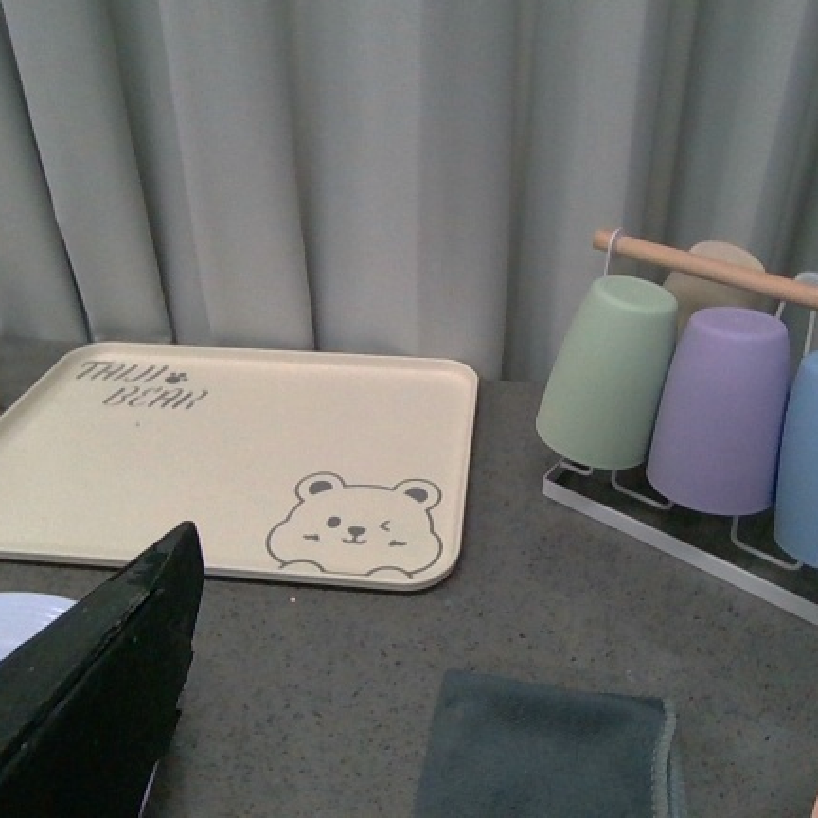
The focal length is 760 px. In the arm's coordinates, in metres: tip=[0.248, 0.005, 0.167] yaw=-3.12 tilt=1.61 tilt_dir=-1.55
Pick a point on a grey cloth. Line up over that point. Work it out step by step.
Grey cloth: at (548, 750)
Where the gripper would land: below the image
Error right in the image ≈ 0.041 m
Error up in the image ≈ 0.155 m
Image right, in the arm's axes = (cos(yaw), sin(yaw)) = (cos(-3.12), sin(-3.12)) = (-1.000, -0.022)
Image up, in the arm's axes = (-sin(yaw), cos(yaw)) = (0.022, -1.000)
Move = error right × image right + error up × image up = 0.041 × (-1.000, -0.022) + 0.155 × (0.022, -1.000) = (-0.038, -0.156) m
Target = tip + move = (0.248, 0.005) + (-0.038, -0.156) = (0.210, -0.151) m
Length of the move = √((-0.038)² + (-0.156)²) = 0.161 m
Already lined up (within 0.02 m)? 0.161 ≥ 0.02, so no
